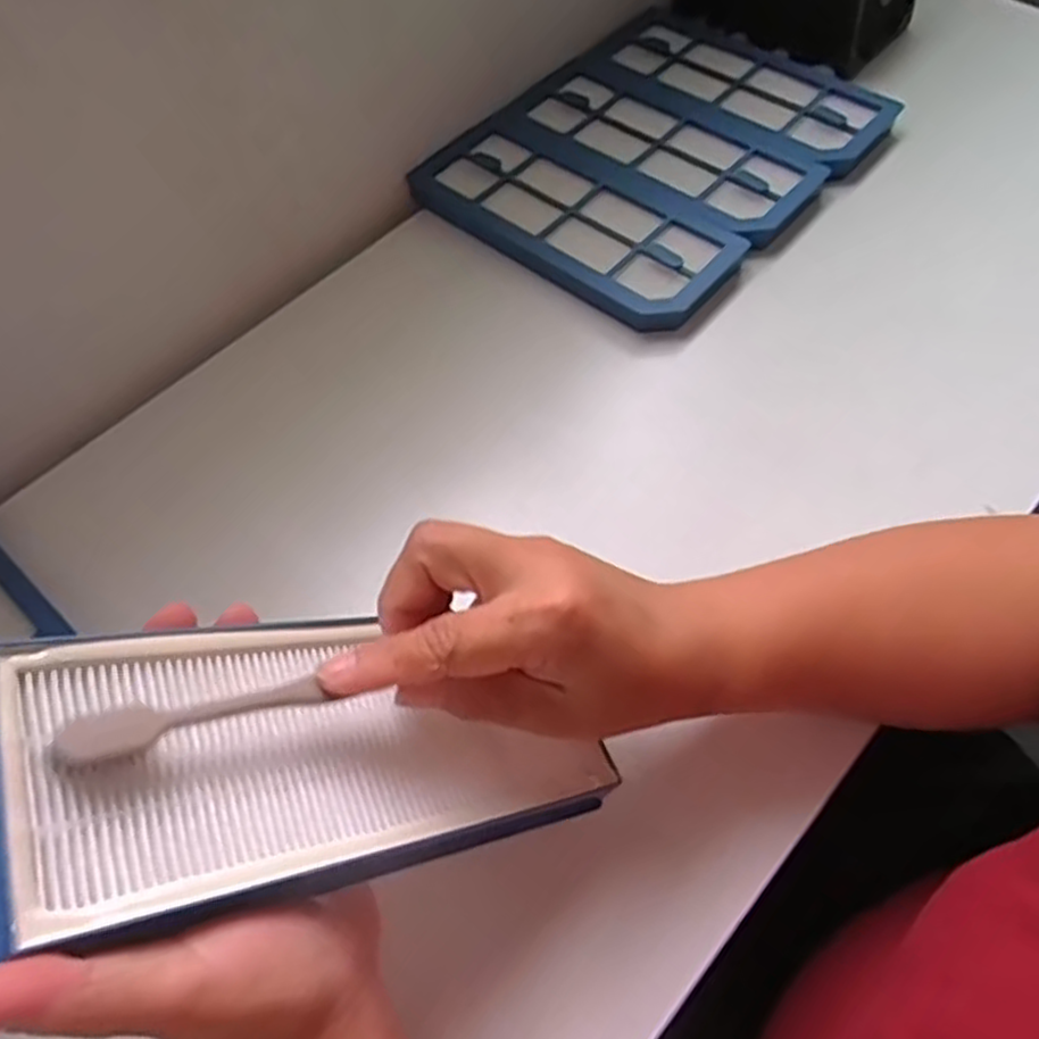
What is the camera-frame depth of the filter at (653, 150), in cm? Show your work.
Edge pixels: (528, 91), (800, 213)
Actual size across the view ≈ 19.8 cm
Apparent size = sqrt((800 - 528)^2 + (213 - 91)^2) = 298 px
Focal length ≈ 800 px
Depth = focal length * actual size / apparent size = 800 * 19.8 / 298 = 53.2 cm
